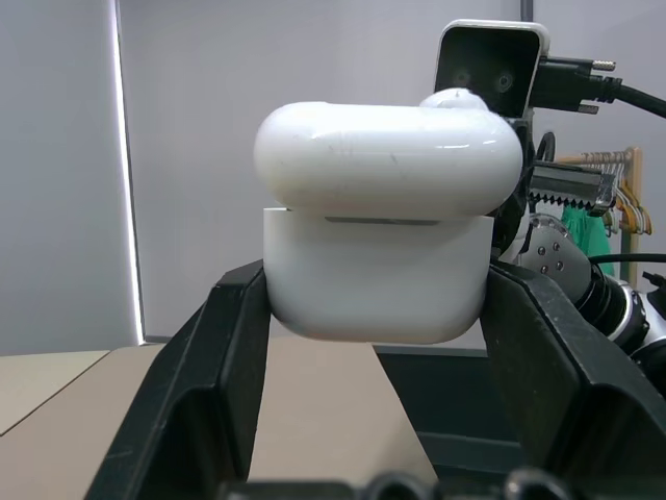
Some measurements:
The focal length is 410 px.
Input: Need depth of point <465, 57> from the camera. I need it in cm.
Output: Approximately 17.2 cm.
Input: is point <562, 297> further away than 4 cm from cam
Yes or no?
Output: Yes
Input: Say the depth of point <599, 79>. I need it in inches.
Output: It's roughly 6.5 in from the lens.
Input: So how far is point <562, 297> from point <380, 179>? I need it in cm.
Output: 3.9 cm or so.
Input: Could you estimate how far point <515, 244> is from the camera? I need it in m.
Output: I'd say 0.240 m.
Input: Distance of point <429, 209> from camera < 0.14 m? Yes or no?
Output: Yes
